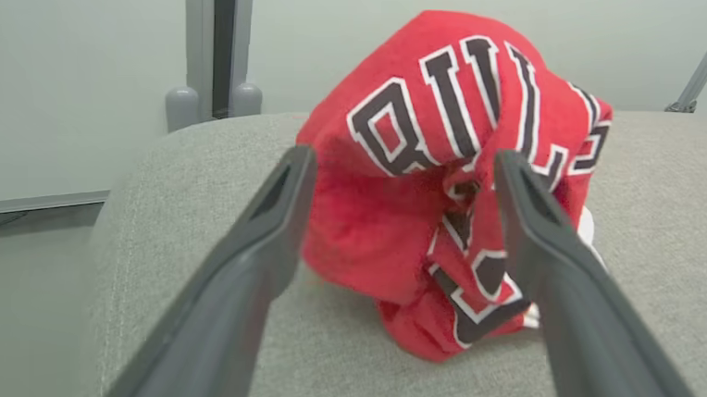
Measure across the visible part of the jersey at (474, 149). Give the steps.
Physical size ≈ 11.8 cm
Endpoints: (359, 291), (544, 63)
Size in pixels = √((544 − 359)² + (291 − 63)²) = 294 px
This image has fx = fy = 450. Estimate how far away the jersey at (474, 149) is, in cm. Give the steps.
Depth = focal length × physical size ÷ size in pixels = 450 × 11.8 ÷ 294 = 18.1 cm
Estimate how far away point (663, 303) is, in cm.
27.3
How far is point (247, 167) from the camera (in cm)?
31.4
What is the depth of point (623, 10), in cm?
90.9
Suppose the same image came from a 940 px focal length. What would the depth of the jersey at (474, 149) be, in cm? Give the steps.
Depth = focal length × physical size ÷ size in pixels = 940 × 11.8 ÷ 294 = 37.7 cm
